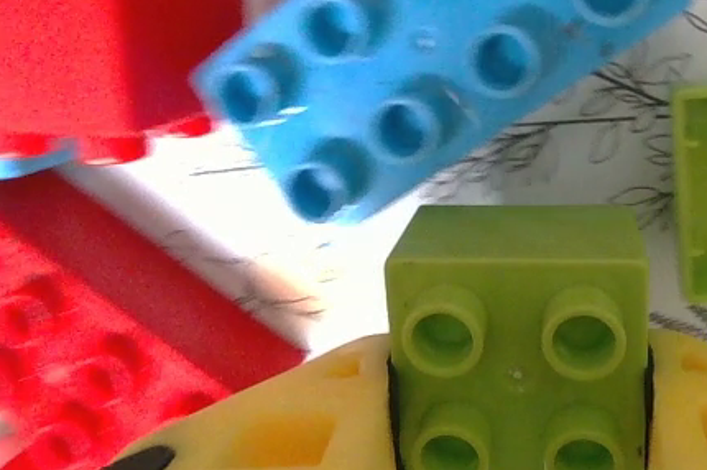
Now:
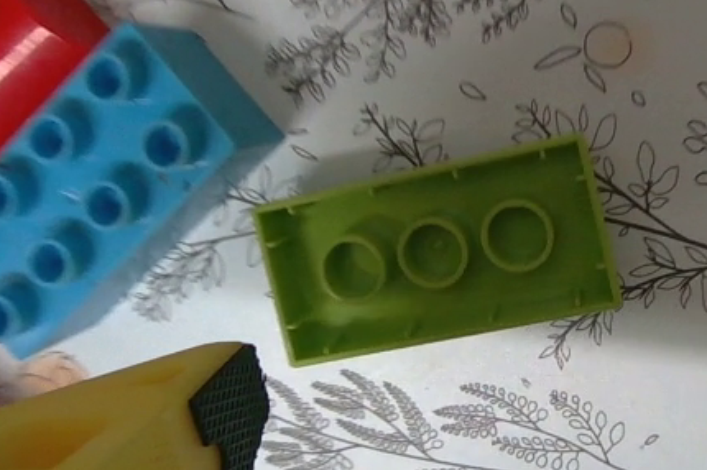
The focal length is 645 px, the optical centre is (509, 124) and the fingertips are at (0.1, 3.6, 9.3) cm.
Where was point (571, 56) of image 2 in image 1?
out of view
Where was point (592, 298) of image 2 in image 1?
out of view
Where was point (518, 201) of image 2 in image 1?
out of view
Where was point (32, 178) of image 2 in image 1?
[382, 7]
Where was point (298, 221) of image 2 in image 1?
out of view
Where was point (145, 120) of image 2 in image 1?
out of view
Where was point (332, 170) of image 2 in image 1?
out of view
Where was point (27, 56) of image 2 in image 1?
out of view
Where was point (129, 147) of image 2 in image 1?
out of view
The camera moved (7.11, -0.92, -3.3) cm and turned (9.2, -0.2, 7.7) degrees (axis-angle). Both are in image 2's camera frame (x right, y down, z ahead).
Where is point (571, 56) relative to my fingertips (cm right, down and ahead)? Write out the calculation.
Same point in image 1: out of view, so can't triangulate
Depth ≈ 12.5 cm
Right of the camera = (x − centre x) × depth ÷ focal length = (571 − 509) × 12.5 ÷ 645 = 1.2 cm
Down from the camera = (y − centre y) × depth ÷ focal length = (56 − 124) × 12.5 ÷ 645 = -1.3 cm
From the fingertips = (right, down, depth) − fingertips = (1.2, -1.3, 12.5) − (0.1, 3.6, 9.3) = (1.1, -4.9, 3.2) cm
Between the fingers? no
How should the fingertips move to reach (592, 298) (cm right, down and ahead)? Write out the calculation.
Same point in image 1: out of view, so can't triangulate
Depth ≈ 11.9 cm
Right of the camera = (x − centre x) × depth ÷ focal length = (592 − 509) × 11.9 ÷ 645 = 1.5 cm
Down from the camera = (y − centre y) × depth ÷ focal length = (298 − 124) × 11.9 ÷ 645 = 3.2 cm
From the fingertips = (right, down, depth) − fingertips = (1.5, 3.2, 11.9) − (0.1, 3.6, 9.3) = (1.4, -0.4, 2.6) cm
Between the fingers? no
